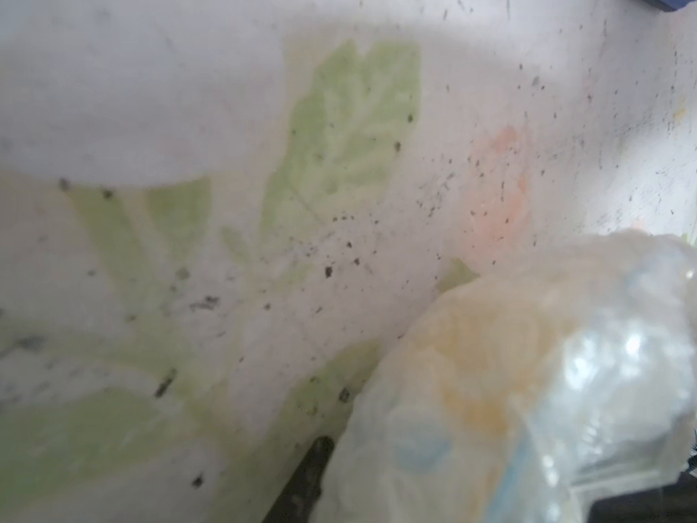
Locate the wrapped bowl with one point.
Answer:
(494, 388)

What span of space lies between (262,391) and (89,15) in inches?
2.55

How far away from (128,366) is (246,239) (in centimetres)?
2.6

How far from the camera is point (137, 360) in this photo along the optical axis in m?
0.069

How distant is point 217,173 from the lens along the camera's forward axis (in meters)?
0.067

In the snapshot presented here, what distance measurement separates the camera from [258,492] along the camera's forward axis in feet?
0.293

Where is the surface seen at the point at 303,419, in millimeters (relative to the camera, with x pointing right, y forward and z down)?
(-10, 91, 35)

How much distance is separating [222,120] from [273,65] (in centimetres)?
1.3

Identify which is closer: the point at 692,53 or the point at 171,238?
the point at 171,238

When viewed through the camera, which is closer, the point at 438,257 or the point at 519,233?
the point at 438,257

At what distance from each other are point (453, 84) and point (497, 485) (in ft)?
0.273

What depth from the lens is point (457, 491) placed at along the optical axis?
5.9 centimetres

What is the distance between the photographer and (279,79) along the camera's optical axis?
6.9 centimetres

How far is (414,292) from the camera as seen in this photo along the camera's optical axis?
3.97 inches

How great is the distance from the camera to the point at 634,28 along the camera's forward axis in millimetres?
141

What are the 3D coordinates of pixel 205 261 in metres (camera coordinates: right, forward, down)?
(-0.024, 0.070, 0.000)

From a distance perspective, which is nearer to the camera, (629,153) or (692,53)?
(629,153)

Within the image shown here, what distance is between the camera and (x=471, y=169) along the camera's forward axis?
102 millimetres
